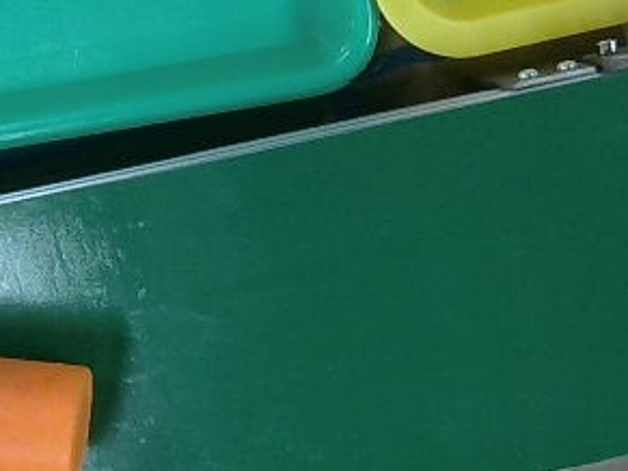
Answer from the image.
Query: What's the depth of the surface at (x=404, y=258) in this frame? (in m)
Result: 0.374m
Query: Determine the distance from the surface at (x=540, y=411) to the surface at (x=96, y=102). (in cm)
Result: 21.4cm
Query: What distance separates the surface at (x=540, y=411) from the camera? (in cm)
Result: 38.9cm
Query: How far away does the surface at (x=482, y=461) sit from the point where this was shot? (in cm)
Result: 39.2cm
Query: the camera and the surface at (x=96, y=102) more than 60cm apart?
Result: Nope
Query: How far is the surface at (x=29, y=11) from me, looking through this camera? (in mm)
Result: 411mm
